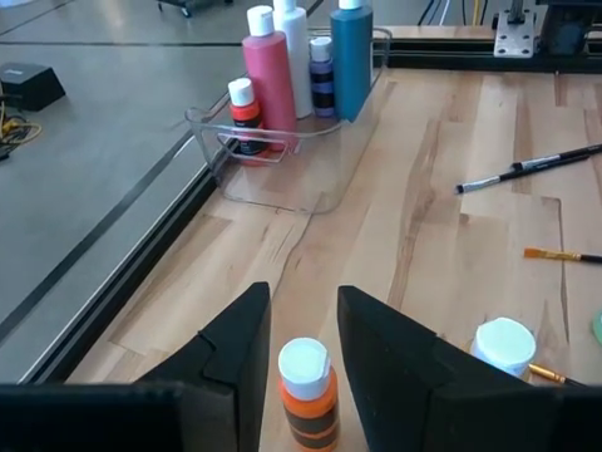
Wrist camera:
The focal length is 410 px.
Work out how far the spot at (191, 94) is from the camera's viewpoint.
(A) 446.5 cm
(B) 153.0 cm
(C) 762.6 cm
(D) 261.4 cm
D
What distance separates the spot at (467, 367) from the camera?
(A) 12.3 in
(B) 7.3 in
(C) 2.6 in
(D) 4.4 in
C
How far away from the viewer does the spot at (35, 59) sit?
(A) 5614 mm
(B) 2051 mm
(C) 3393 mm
C
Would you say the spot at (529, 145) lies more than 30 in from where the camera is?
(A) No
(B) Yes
A
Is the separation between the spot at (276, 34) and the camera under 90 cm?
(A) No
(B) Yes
B
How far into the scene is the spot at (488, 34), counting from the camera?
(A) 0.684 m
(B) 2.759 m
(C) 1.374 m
A
